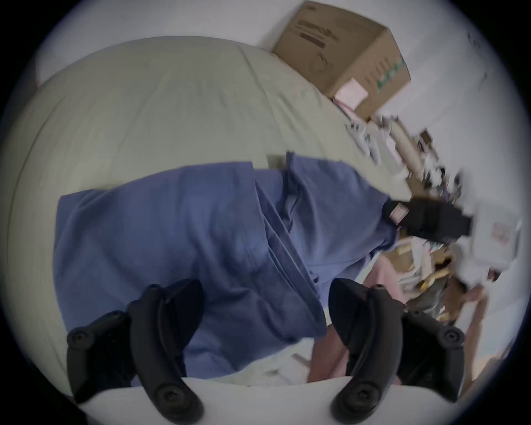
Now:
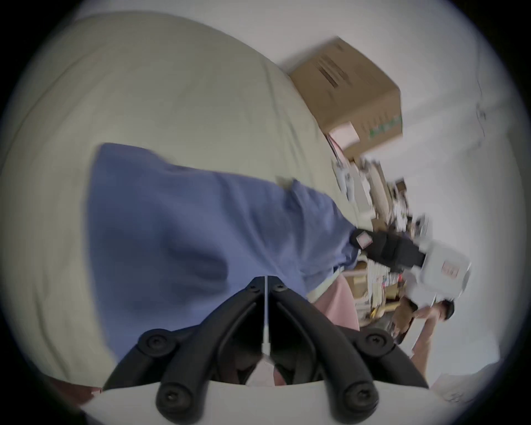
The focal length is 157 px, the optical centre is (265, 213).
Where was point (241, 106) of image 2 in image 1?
[212, 94]
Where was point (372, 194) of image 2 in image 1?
[400, 150]
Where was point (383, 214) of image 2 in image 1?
[415, 172]
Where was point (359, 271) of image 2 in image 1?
[401, 240]
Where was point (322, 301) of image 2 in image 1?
hidden
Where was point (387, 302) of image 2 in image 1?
[437, 269]
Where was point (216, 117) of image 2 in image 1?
[182, 116]
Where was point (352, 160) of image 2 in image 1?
[369, 119]
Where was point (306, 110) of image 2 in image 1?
[301, 79]
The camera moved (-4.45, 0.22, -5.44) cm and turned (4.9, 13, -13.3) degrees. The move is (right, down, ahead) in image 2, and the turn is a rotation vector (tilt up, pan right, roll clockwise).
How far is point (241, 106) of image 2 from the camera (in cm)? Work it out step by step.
Match in image 1: (212, 94)
Lens distortion: too large to triangulate
Depth ≈ 27.0 cm
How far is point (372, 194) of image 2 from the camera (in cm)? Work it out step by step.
Match in image 1: (400, 150)
Lens distortion: too large to triangulate
Depth ≈ 99.2 cm
